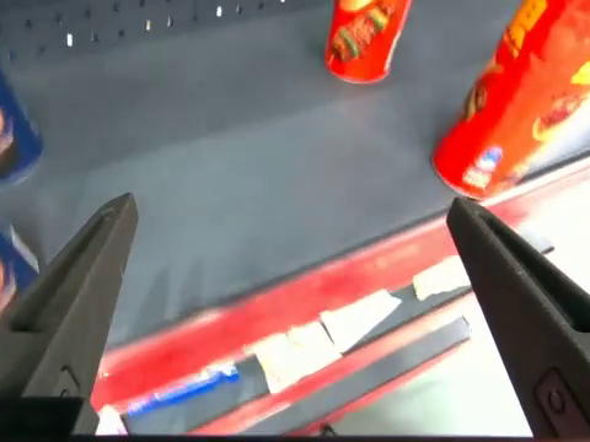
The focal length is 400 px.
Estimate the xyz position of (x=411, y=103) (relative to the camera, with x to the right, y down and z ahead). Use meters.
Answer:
(0.105, -0.106, 0.372)

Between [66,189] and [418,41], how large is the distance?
0.374 metres

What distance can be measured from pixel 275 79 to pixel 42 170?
216 millimetres

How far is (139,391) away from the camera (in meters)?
0.230

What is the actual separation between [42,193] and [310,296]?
0.204 m

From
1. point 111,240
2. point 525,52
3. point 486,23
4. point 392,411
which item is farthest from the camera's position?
point 392,411

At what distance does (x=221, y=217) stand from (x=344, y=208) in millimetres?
89

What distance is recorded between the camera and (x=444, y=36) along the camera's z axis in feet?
1.463

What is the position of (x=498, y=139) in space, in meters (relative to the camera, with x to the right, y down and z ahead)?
(0.137, -0.055, 0.280)

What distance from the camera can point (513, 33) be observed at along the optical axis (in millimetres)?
251

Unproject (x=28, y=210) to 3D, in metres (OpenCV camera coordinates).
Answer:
(-0.185, -0.007, 0.263)

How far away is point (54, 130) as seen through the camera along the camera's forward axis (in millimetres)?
310

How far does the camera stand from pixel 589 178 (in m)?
0.351

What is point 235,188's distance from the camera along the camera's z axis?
0.295 m

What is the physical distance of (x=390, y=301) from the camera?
2.320 feet

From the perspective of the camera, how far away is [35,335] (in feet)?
0.229

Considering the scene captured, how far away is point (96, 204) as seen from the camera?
274 mm

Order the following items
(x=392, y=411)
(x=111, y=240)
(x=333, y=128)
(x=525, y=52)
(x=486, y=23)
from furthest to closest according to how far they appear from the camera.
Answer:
(x=392, y=411), (x=486, y=23), (x=333, y=128), (x=525, y=52), (x=111, y=240)

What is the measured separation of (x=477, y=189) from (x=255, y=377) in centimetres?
44.2

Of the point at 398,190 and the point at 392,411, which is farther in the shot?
the point at 392,411

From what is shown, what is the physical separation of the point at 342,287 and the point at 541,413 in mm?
183
